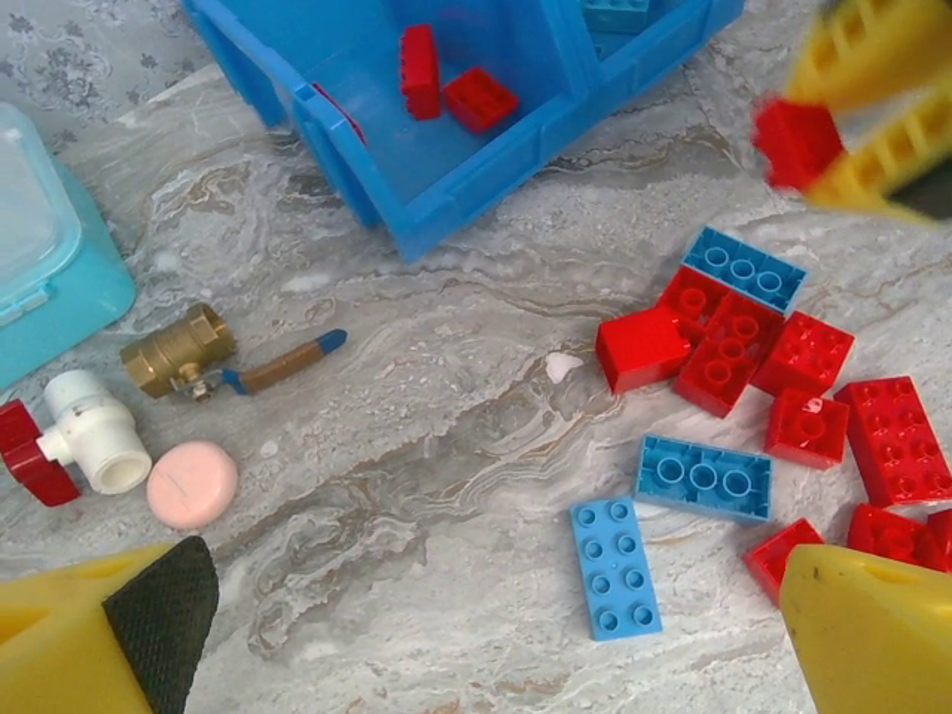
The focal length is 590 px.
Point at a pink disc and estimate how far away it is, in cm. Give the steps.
Position in the image: (191, 485)
Edge pixels: (162, 456), (220, 514)
Size in pixels = √((220 − 162)² + (514 − 456)²) = 82 px
True size ≈ 4.8 cm
Depth = focal length × true size ÷ size in pixels = 590 × 4.8 ÷ 82 = 34.5 cm
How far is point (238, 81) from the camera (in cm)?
42.9
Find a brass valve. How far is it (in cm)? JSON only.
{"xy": [179, 351], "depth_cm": 34.4}
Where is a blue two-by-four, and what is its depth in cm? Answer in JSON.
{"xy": [744, 269], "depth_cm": 33.8}
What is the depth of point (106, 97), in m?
0.482
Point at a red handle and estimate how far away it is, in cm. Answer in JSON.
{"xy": [37, 460], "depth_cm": 31.6}
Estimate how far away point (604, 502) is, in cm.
29.3
